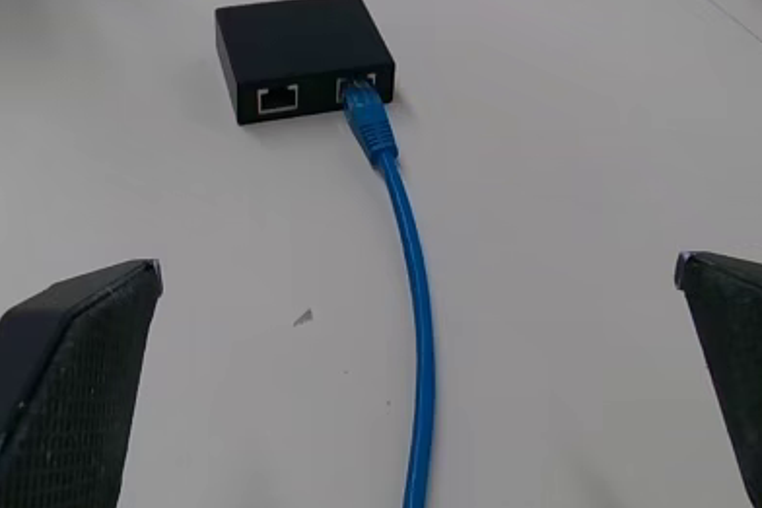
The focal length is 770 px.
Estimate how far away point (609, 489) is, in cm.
18.5
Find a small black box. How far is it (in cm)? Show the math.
Pixel: (290, 55)
Edges: (223, 67), (384, 43)
Apparent span = √((384 - 223)² + (67 - 43)²) = 163 px
Physical span ≈ 5.9 cm
Depth = focal length · physical span / apparent span = 770 · 5.9 / 163 = 27.9 cm
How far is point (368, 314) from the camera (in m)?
0.222
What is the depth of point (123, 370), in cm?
8.8
